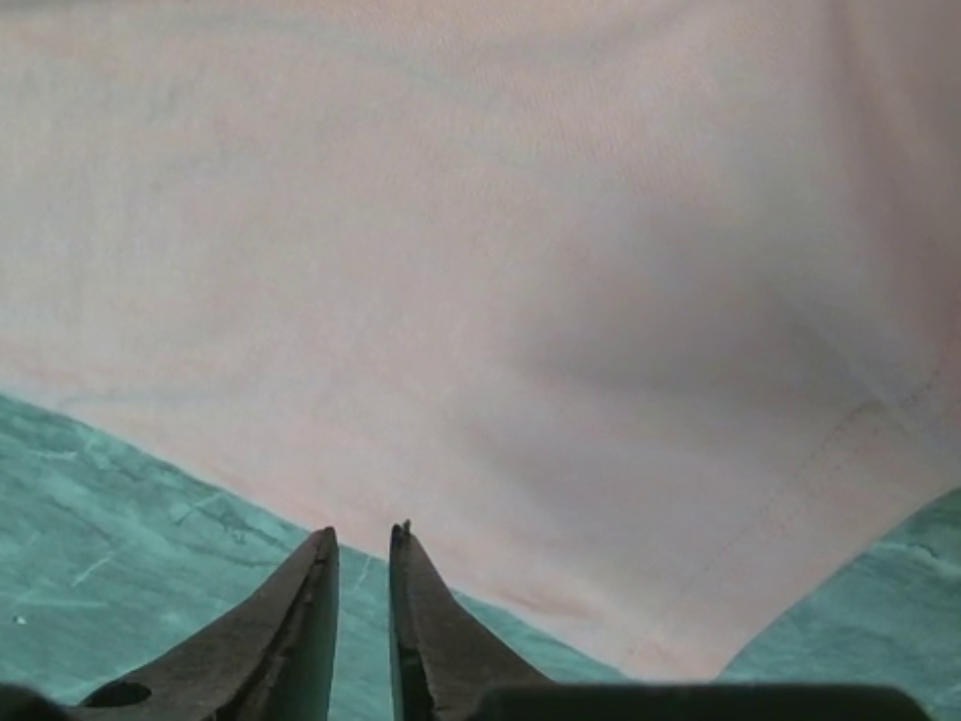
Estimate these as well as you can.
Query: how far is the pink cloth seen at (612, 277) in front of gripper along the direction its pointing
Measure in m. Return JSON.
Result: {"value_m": 0.053}
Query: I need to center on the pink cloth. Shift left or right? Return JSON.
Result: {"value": "right"}
